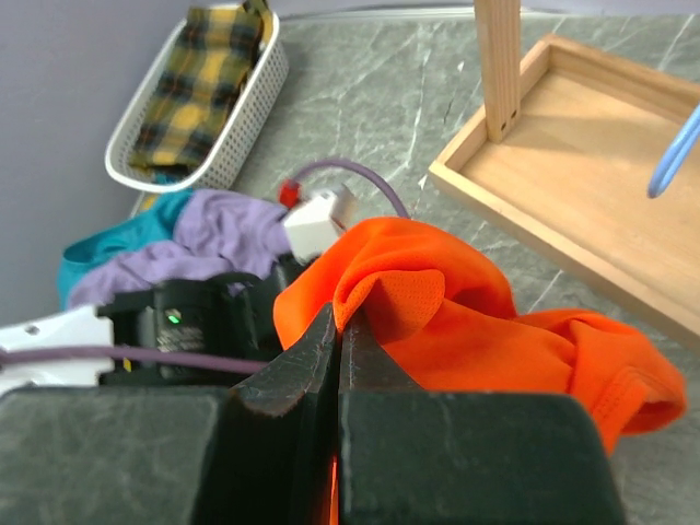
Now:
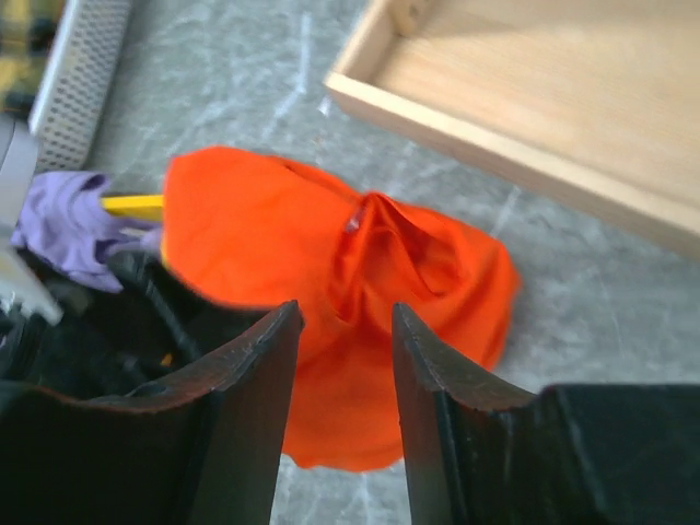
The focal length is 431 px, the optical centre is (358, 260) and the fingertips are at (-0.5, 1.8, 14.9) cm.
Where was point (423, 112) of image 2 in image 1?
[496, 201]
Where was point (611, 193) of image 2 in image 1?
[629, 288]
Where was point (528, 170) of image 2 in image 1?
[570, 259]
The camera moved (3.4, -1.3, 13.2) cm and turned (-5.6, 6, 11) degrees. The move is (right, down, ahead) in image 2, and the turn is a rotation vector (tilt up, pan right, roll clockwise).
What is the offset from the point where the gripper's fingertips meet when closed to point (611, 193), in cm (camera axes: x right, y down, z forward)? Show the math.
Match in image 1: (629, 288)
Lens distortion: small
Without the rotation = (629, 288) rotated by (5.6, -6, -11) degrees = (567, 200)
Shift in x = 567 − 611 = -44 px
Pixels from centre = 567 − 358 = 209 px
Depth = (focal length × move right − pixels from centre × move ahead) / shift = (431 × 3.4 − 209 × 13.2) / (-44) = (1465.4 − 2758.8) / (-44) = -1293.4 / (-44) = 29.4 cm
Right of the camera ≈ 17.5 cm
Down from the camera ≈ -4.6 cm
From the fingertips = (right, down, depth) − fingertips = (17.5, -4.6, 29.4) − (-0.5, 1.8, 14.9) = (18.0, -6.4, 14.5) cm
If I closed now, would that point be between the fingertips? no
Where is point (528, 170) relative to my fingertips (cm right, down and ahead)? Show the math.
Match in image 1: (570, 259)
Lens distortion: small
Without the rotation = (570, 259) rotated by (5.6, -6, -11) degrees = (511, 183)
Shift in x = 511 − 528 = -17 px
Pixels from centre = 511 − 358 = 153 px
Depth = (focal length × move right − pixels from centre × move ahead) / shift = (431 × 3.4 − 153 × 13.2) / (-17) = (1465.4 − 2019.6) / (-17) = -554.2 / (-17) = 32.6 cm
Right of the camera = (x − centre x) × depth / focal length = (528 − 358) × 32.6 / 431 = 12.9 cm
Down from the camera = (y − centre y) × depth / focal length = (170 − 260) × 32.6 / 431 = -6.8 cm
From the fingertips = (right, down, depth) − fingertips = (12.9, -6.8, 32.6) − (-0.5, 1.8, 14.9) = (13.4, -8.6, 17.7) cm
If I closed now, would that point be between the fingertips? no
